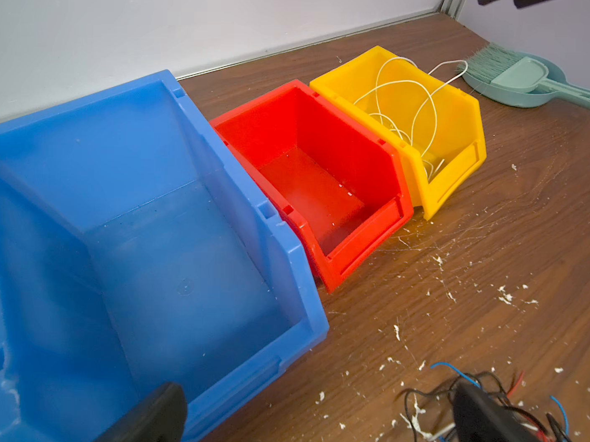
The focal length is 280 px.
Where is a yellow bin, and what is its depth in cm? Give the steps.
Pixel: (454, 148)
Edge pixels: (360, 55), (467, 177)
Size in pixels = sqrt((467 - 360)**2 + (177 - 55)**2) = 162 px
Real size ~ 18.5 cm
Distance from the camera = focal length * real size / size in pixels = 280 * 18.5 / 162 = 32.0 cm
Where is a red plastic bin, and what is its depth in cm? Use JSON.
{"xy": [321, 165], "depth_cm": 35.0}
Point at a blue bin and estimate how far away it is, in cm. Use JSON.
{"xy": [140, 273], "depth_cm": 26.8}
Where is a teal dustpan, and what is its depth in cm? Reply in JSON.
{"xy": [540, 80], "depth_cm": 44.0}
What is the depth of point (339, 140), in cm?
30.0
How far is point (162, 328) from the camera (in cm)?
24.3
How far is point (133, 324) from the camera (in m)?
0.244
